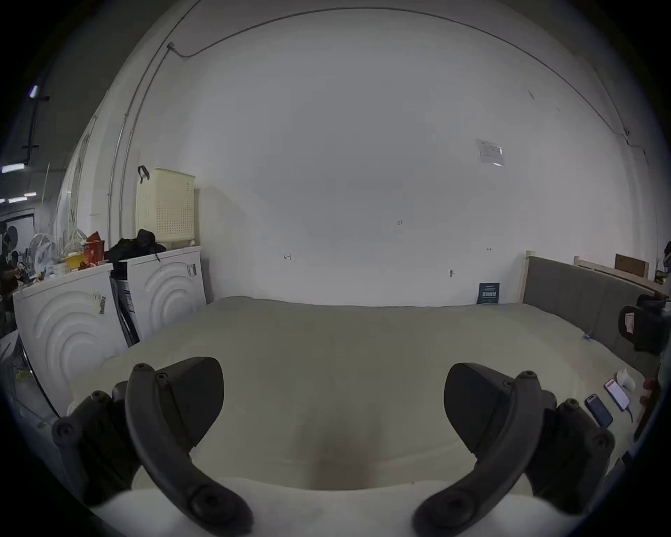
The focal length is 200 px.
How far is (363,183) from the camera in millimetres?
1029

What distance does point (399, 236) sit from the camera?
3.480 ft

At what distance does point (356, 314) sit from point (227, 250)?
93.5 cm

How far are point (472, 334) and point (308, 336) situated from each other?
2.234 feet

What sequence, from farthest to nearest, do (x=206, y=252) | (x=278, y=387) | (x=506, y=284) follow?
(x=206, y=252), (x=506, y=284), (x=278, y=387)

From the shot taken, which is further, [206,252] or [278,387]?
[206,252]

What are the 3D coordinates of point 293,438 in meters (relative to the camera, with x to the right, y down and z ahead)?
(-0.085, 0.342, 0.301)

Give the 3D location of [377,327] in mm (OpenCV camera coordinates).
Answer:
(180, 250, 814)

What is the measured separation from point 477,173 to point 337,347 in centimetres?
125.5

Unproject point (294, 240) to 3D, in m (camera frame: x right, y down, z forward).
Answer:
(-0.241, -0.170, 1.136)

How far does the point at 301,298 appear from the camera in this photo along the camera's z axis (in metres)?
1.19

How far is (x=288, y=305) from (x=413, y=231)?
0.82 m

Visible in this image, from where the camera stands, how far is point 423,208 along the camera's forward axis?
3.334 ft

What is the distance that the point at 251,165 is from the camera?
107.7cm

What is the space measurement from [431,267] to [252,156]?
1.30 m

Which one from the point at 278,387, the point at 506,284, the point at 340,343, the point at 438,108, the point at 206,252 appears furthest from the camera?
the point at 206,252

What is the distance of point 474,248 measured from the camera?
3.330 ft

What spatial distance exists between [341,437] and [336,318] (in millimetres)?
624

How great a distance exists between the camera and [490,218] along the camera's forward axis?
966mm

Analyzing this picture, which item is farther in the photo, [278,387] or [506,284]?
[506,284]

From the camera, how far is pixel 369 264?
110.5cm

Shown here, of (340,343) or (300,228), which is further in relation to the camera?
(300,228)

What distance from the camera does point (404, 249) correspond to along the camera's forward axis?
1069mm
